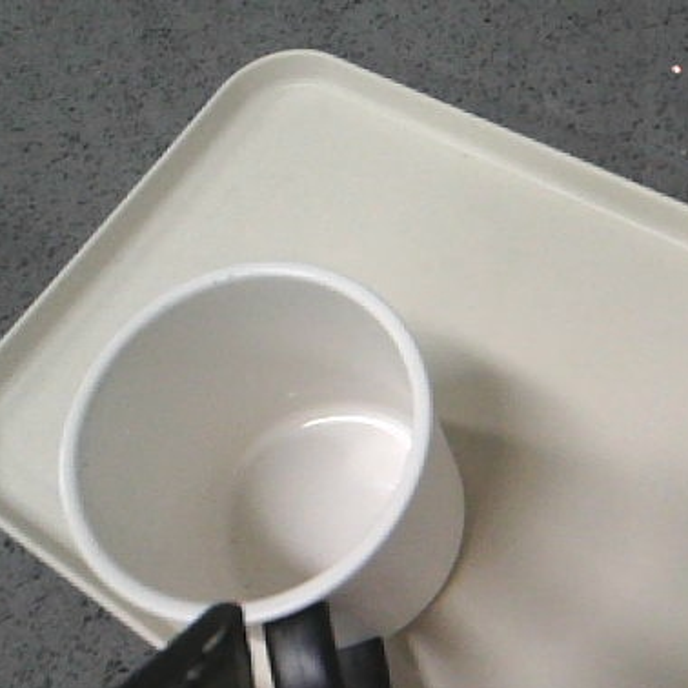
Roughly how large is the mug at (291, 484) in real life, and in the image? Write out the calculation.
Real size ≈ 11.5 cm
Edges: (118, 335), (428, 602)
Size in pixels = √((428 − 118)² + (602 − 335)²) = 409 px
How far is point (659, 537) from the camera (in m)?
0.282
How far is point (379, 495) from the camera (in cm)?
30.1
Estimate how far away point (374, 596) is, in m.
0.229
